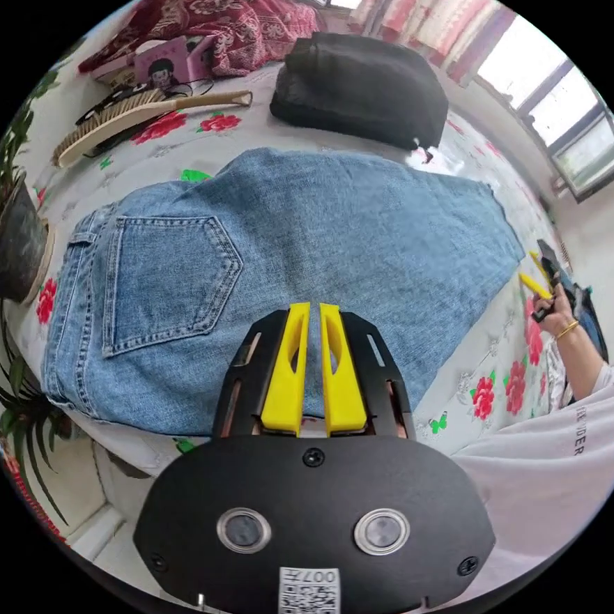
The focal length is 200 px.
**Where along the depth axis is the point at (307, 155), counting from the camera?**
23.4 cm

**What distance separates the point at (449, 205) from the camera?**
32.3 cm

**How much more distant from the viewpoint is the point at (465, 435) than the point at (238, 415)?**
17.4 cm

